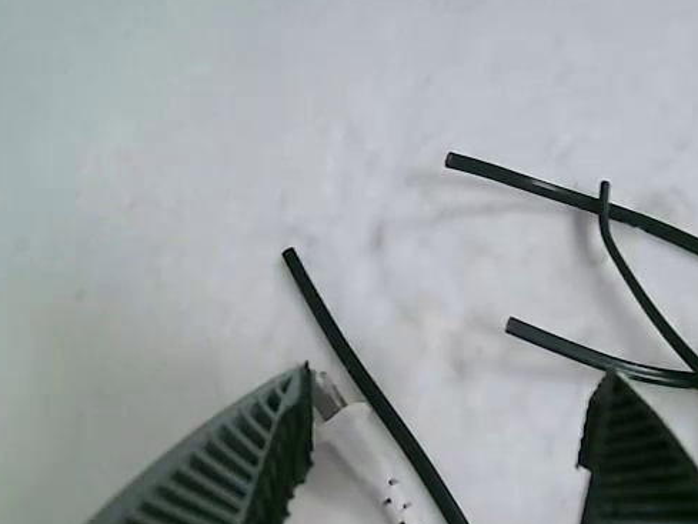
Query: i need the depth for the spot at pixel <571, 246>
Tell me briefly.
Result: Roughly 9 inches.
Query: Is the spot at pixel <319, 74> more than 20 inches from where the picture was taken? Reply YES or NO.
Result: NO
Query: Work out how far the spot at pixel <673, 9> is from the camera's viewpoint. Tell me briefly.
Result: 11 inches or so.
Query: what depth is the spot at pixel <194, 373> at
Tell me briefly.
Result: The spot at pixel <194, 373> sits about 8 inches away.
Query: the camera and the spot at pixel <270, 122> more than 6 inches apart? Reply YES or NO.
Result: YES
Query: For this image, determine the depth of the spot at pixel <87, 123>. Tell me briefly.
Result: Estimated at 11 inches.
